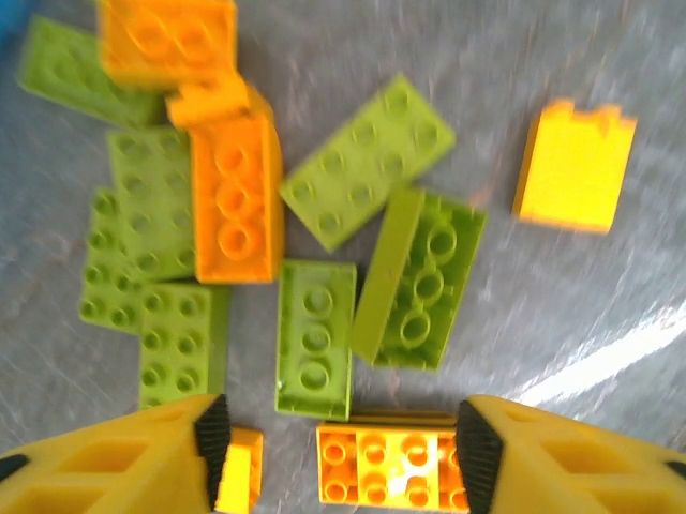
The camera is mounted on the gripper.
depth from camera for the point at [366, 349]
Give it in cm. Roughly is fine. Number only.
15
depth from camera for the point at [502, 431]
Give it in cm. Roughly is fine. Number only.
7
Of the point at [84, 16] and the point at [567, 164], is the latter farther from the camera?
nope
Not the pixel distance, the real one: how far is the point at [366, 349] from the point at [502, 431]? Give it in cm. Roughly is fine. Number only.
8
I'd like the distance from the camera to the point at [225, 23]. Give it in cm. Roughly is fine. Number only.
16
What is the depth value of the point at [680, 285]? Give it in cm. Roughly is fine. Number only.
16
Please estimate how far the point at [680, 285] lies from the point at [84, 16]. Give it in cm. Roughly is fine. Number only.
28
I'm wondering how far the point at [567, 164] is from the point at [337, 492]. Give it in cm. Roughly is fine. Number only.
15
